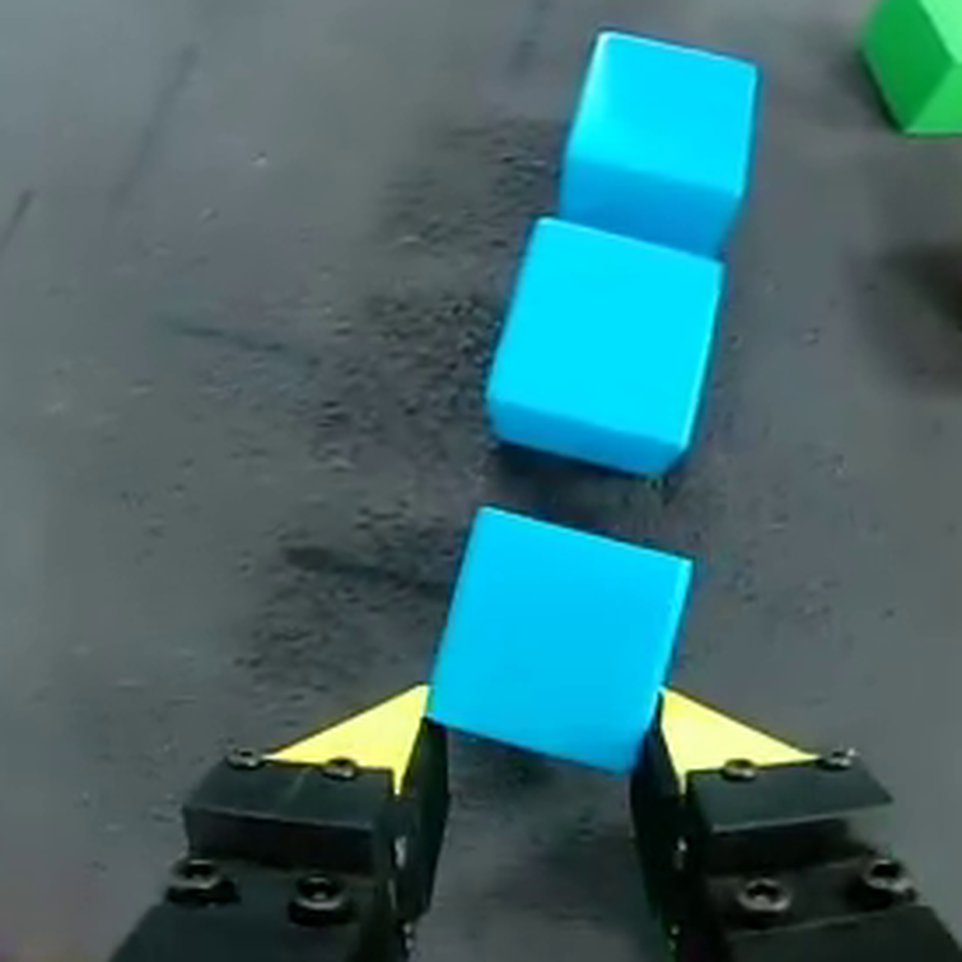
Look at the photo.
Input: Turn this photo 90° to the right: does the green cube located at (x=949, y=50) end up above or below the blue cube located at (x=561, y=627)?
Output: below
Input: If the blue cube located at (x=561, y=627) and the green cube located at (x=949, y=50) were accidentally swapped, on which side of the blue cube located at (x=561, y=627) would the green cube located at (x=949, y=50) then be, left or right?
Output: left
